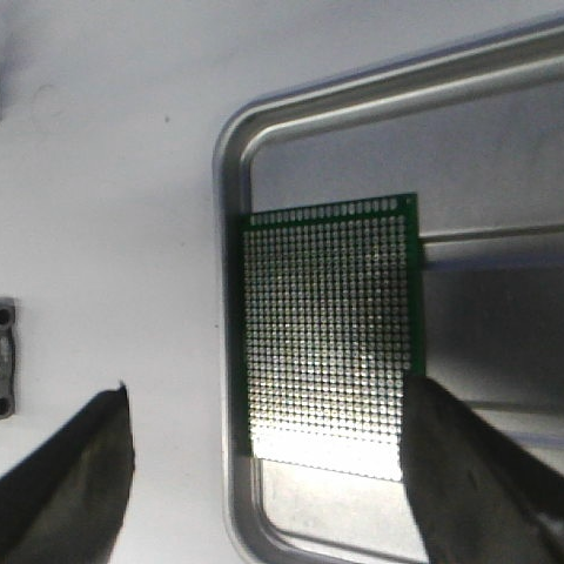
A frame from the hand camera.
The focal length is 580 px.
Q1. Right or left: which way to slide the gripper toward the green circuit board near (331,335)? Answer in a sentence.
A1. In the photo, the green circuit board near (331,335) is found to the right of the gripper.

Q2. What move in the gripper's own frame would carry the fingertips to the silver tray near (235,152)? Answer in a sentence.
A2. Relative to the gripper's fingertips, the silver tray near (235,152) is positioned 0.4 inches to the left, 1.6 inches up and 3.7 inches forward.

Q3. If the hand keeps moving straight where it points, how far until the fingertips are level with the green circuit board near (331,335)? Answer in a sentence.
A3. The green circuit board near (331,335) lies ahead of the gripper tips, along the gripper axis, by 2.3 inches.

